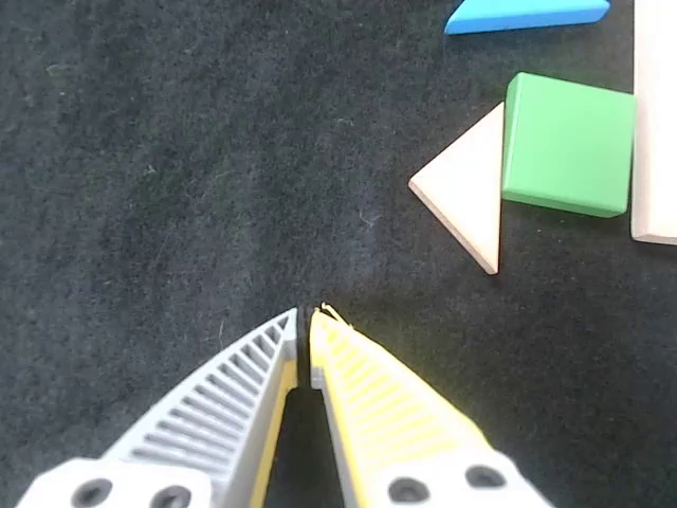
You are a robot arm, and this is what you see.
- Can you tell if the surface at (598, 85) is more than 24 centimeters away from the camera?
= No
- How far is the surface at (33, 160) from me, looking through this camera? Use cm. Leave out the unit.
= 13.9
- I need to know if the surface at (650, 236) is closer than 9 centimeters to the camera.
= No
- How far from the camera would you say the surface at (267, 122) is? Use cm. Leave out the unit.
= 14.2
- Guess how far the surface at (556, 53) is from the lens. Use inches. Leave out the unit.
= 5.7
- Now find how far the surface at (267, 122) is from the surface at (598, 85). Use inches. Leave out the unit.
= 3.9
